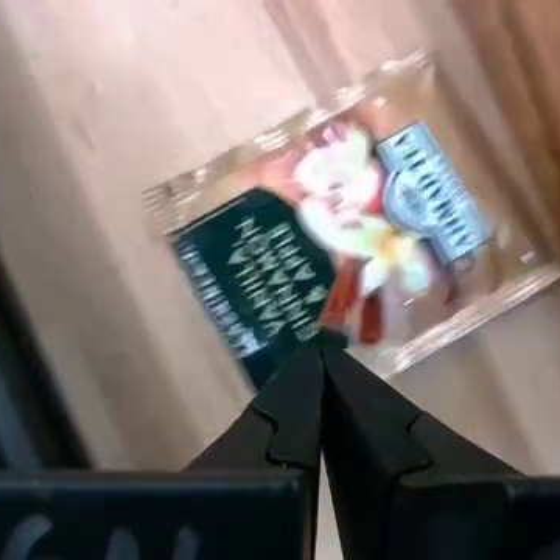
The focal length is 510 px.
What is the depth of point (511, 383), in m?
0.122
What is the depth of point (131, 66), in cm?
12.6
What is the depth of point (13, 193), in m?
0.124
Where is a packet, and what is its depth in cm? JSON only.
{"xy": [349, 231], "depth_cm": 12.1}
